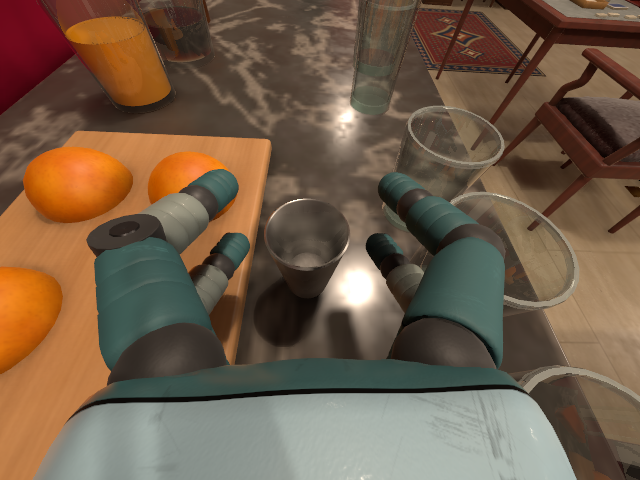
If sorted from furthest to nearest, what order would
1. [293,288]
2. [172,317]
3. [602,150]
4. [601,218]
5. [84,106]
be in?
[601,218] → [602,150] → [84,106] → [293,288] → [172,317]

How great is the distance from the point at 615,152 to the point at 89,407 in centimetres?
165.0

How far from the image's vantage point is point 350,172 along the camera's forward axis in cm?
27.0

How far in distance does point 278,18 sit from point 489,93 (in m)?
2.532

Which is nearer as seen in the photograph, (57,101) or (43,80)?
(57,101)

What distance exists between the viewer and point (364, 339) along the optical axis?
17.7cm

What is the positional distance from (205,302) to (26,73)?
522 mm

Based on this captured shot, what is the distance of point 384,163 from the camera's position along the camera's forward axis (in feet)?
0.920

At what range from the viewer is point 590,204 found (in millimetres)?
1503

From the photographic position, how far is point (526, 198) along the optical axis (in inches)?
59.22

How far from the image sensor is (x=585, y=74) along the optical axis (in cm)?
108.8

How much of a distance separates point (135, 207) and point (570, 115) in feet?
6.015

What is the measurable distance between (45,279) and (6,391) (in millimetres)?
68

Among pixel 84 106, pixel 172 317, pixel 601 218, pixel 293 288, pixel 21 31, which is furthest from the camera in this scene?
pixel 601 218

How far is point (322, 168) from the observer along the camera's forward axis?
27.1 cm

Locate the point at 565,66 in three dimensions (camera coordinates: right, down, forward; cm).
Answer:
(269.9, -190.7, 256.3)

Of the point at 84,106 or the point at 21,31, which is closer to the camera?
the point at 84,106

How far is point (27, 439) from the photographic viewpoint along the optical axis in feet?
0.419

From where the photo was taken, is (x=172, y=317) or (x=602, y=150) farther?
(x=602, y=150)

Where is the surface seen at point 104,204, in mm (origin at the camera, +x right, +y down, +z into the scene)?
(-187, -31, 203)

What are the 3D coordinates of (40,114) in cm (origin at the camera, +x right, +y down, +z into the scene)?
(-35.8, -16.1, 29.8)

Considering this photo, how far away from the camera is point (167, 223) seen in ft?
0.245

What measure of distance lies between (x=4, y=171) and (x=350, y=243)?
0.371m
